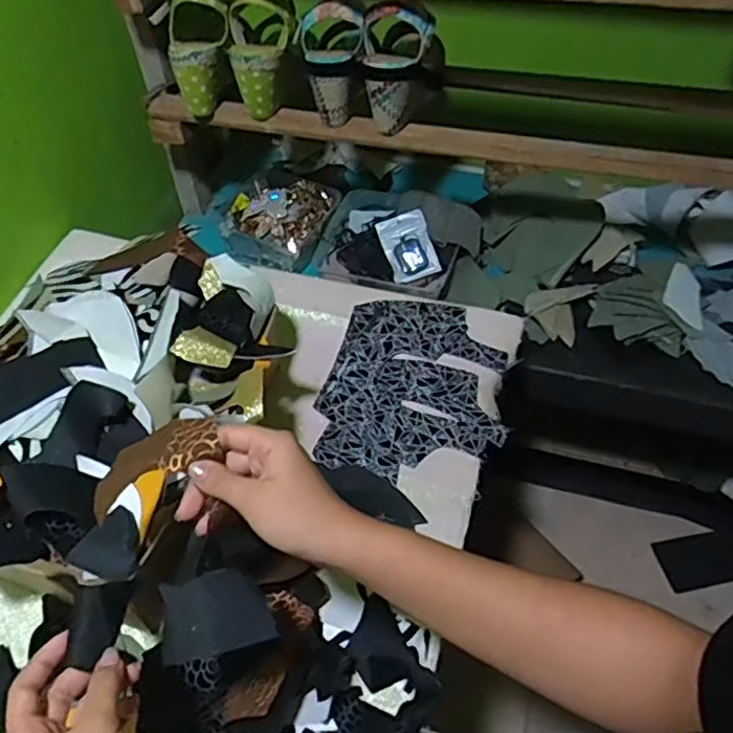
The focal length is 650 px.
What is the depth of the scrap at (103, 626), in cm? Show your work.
Opposite edges: (110, 581), (81, 670)
True size ≈ 5.9 cm
Size in the image = √((110 − 81)² + (670 − 581)²) = 94 px
Depth = focal length × true size ÷ size in the image = 650 × 5.9 ÷ 94 = 40.8 cm
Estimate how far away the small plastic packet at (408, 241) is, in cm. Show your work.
Opposite edges: (397, 214), (419, 279)
True size ≈ 10.1 cm
Size in the image = √((419 − 397)² + (279 − 214)²) = 69 px
Depth = focal length × true size ÷ size in the image = 650 × 10.1 ÷ 69 = 95.1 cm
